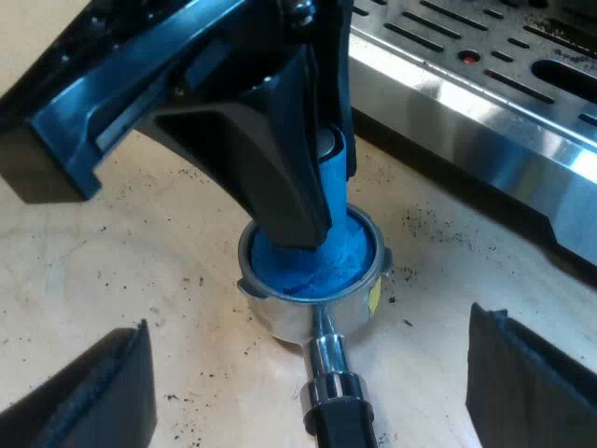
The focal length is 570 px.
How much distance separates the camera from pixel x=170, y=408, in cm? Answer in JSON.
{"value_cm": 23.0}
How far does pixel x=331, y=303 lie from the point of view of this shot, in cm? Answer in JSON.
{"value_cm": 21.4}
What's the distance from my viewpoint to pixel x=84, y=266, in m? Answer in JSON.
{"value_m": 0.275}
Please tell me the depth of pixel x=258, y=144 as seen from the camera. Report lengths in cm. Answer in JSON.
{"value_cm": 15.2}
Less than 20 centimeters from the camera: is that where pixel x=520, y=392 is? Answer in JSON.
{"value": true}
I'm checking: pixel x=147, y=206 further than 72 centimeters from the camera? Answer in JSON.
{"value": false}
